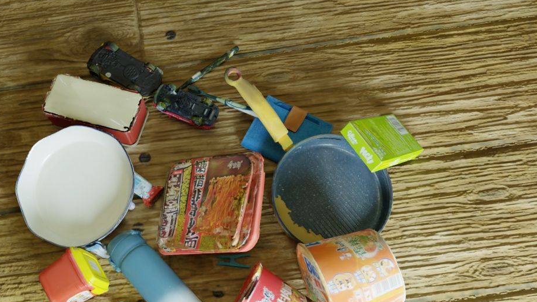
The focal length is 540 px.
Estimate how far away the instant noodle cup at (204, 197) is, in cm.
85.9
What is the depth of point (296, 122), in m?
0.924
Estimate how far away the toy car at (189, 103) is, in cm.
96.3
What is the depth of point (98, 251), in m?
0.868
